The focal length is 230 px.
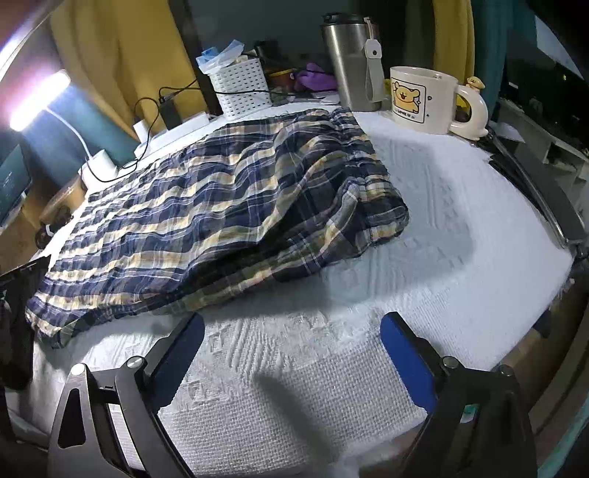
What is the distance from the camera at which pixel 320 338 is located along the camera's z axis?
0.387 feet

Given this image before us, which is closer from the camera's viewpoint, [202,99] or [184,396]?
[184,396]

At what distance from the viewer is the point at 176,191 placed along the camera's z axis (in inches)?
8.41

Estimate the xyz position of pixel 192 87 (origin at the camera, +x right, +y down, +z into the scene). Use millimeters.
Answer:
(-225, -380, 377)

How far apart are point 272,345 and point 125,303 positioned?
118 millimetres

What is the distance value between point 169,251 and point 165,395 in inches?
4.81

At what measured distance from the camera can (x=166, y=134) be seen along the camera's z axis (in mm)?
402

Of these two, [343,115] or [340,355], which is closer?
[340,355]

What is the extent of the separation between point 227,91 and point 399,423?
0.50 meters

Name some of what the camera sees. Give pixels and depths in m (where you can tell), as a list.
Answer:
- pants (221, 206): 0.173 m
- steel tumbler (350, 63)

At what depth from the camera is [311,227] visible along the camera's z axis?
0.14 metres

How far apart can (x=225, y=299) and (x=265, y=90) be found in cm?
40.9

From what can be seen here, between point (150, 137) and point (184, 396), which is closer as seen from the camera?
point (184, 396)

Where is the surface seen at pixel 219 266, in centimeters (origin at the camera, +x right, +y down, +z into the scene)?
(-4.5, 0.8, 13.9)

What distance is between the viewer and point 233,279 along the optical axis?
0.14 metres

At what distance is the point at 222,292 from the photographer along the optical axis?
0.14 meters

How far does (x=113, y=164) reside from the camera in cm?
41.2

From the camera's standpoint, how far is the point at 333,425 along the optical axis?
87mm
